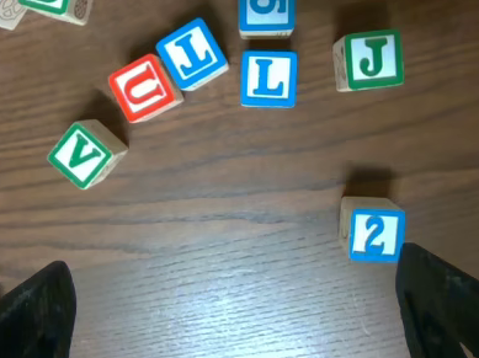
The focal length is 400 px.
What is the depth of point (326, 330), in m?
0.261
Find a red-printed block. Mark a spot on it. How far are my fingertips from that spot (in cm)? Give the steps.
Where the fingertips would meet: at (222, 289), depth ≈ 9.5 cm
Red-printed block: at (147, 94), depth ≈ 22.4 cm
Ahead = object depth − fingertip depth = 22.4 − 9.5 = 12.9 cm
Right of the fingertips ≈ -4.3 cm
Down from the fingertips ≈ -6.2 cm
Total distance = √(ahead² + right² + down²) = √(12.9² + (-4.3)² + (-6.2)²) = 14.9 cm
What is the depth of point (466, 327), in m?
0.072
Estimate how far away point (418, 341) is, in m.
0.089
